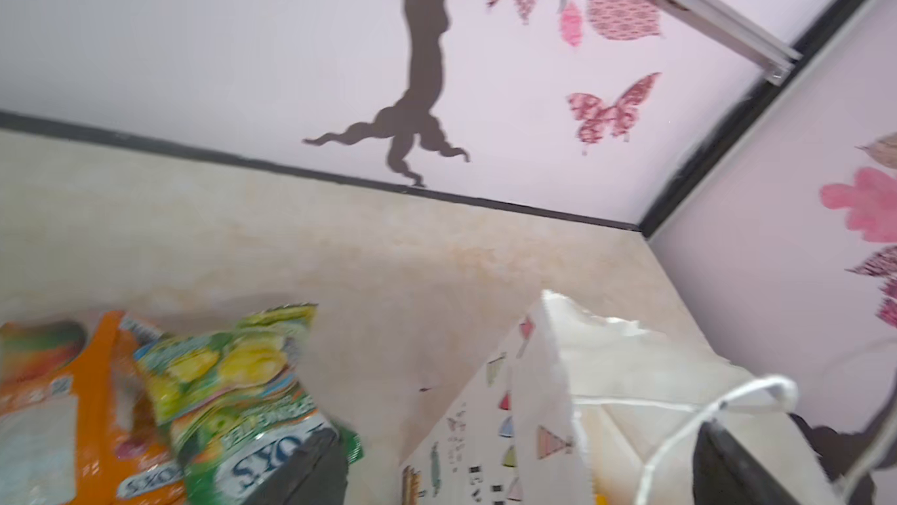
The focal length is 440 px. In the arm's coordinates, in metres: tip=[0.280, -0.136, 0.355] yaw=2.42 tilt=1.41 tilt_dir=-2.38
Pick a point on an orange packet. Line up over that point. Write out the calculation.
Orange packet: pixel (77, 473)
Spot straight below the gripper: below the picture
Gap right in the picture ≈ -0.156 m
Gap up in the picture ≈ 0.089 m
Picture right, in the arm's axes = (cos(yaw), sin(yaw)) = (cos(2.42), sin(2.42)) = (-0.751, 0.661)
Picture up, in the arm's axes = (-sin(yaw), cos(yaw)) = (-0.661, -0.751)
Move = gap right × picture right + gap up × picture up = -0.156 × (-0.751, 0.661) + 0.089 × (-0.661, -0.751) = (0.058, -0.170) m
Goal = tip + move = (0.280, -0.136) + (0.058, -0.170) = (0.338, -0.306) m
Length of the move = √(0.058² + (-0.170)²) = 0.180 m
Lined up before moving (within 0.02 m)? 0.180 ≥ 0.02, so no
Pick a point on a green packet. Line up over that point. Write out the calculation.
Green packet: pixel (235, 407)
Spot straight below the gripper: below the picture
Gap right in the picture ≈ -0.086 m
Gap up in the picture ≈ 0.137 m
Picture right, in the arm's axes = (cos(yaw), sin(yaw)) = (cos(2.42), sin(2.42)) = (-0.751, 0.661)
Picture up, in the arm's axes = (-sin(yaw), cos(yaw)) = (-0.661, -0.751)
Move = gap right × picture right + gap up × picture up = -0.086 × (-0.751, 0.661) + 0.137 × (-0.661, -0.751) = (-0.026, -0.160) m
Goal = tip + move = (0.280, -0.136) + (-0.026, -0.160) = (0.254, -0.296) m
Length of the move = √((-0.026)² + (-0.160)²) = 0.162 m
Lined up before moving (within 0.02 m)? 0.162 ≥ 0.02, so no
